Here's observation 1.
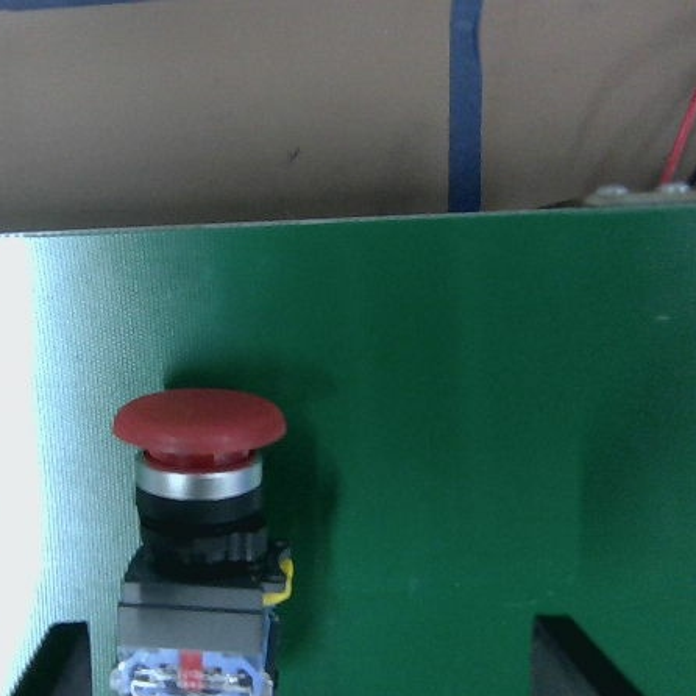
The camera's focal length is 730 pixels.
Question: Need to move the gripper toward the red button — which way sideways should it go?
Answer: Left

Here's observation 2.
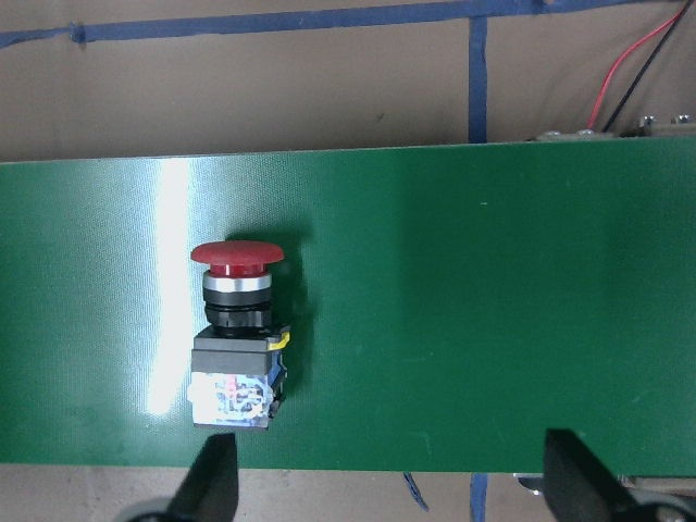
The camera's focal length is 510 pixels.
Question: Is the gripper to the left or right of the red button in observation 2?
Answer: Right

